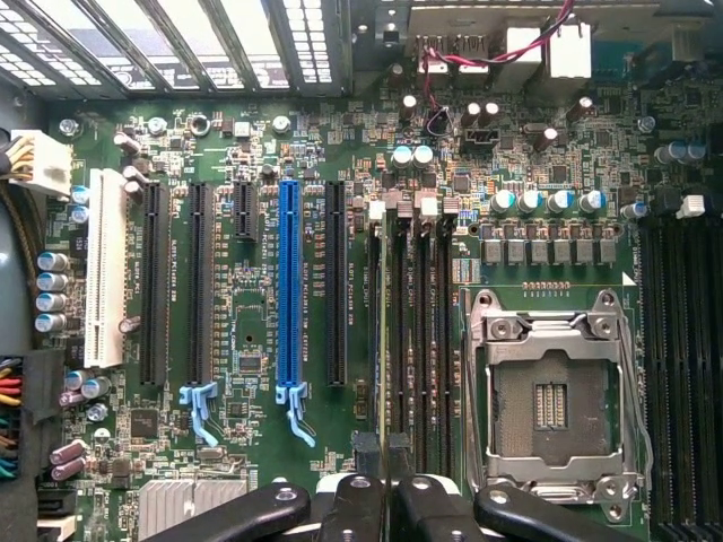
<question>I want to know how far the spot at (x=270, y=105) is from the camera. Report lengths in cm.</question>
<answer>The camera is 21.0 centimeters from the spot at (x=270, y=105).</answer>
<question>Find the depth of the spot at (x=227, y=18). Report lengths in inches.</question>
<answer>Approximately 6.0 inches.</answer>
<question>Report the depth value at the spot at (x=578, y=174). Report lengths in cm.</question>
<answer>Estimated at 20.7 centimeters.</answer>
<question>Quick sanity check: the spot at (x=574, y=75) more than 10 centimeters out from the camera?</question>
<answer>yes</answer>
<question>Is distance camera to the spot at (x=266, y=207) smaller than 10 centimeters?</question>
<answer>no</answer>
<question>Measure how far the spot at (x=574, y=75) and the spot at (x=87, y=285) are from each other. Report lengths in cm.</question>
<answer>About 22.3 centimeters, straight-line.</answer>
